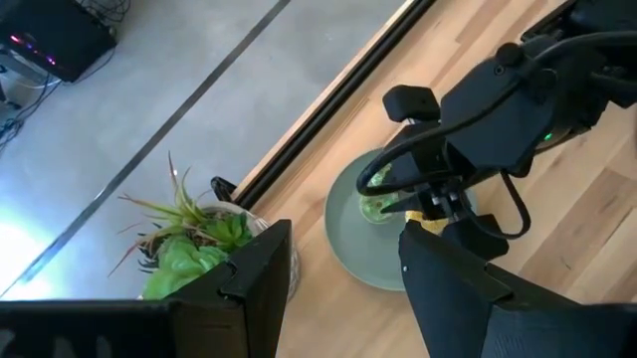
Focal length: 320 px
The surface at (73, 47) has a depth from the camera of 217.5cm.
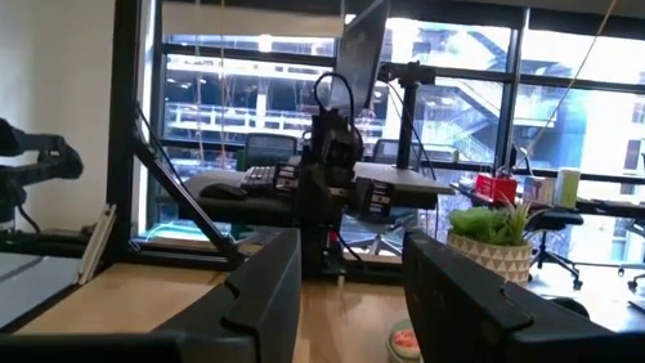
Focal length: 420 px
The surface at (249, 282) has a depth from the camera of 7.4cm.
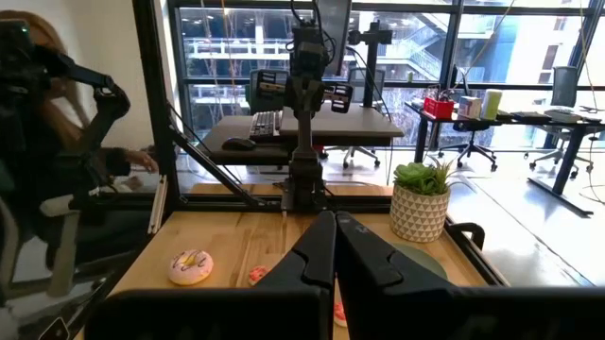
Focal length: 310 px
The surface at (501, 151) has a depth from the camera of 360.5cm.
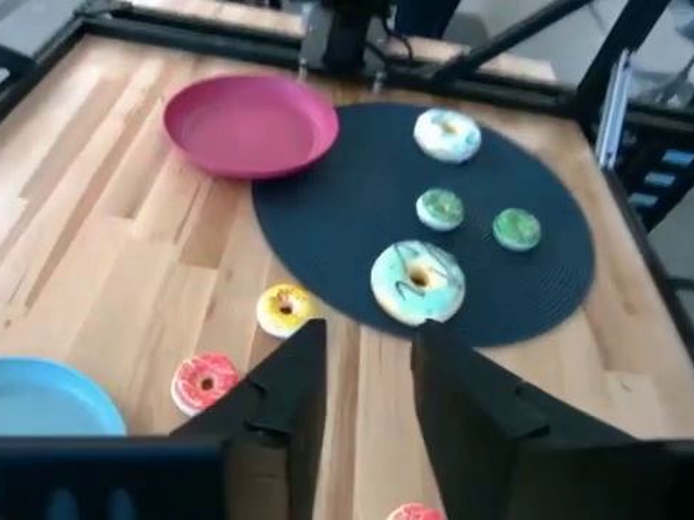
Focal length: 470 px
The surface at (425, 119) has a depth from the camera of 59.6cm.
